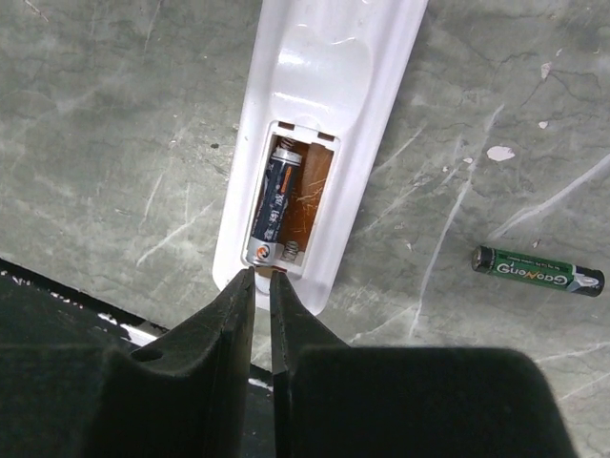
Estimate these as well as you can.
**Question:** How far is it from the fingertips to the dark blackish-green cylindrical battery?
**Answer:** 106 mm

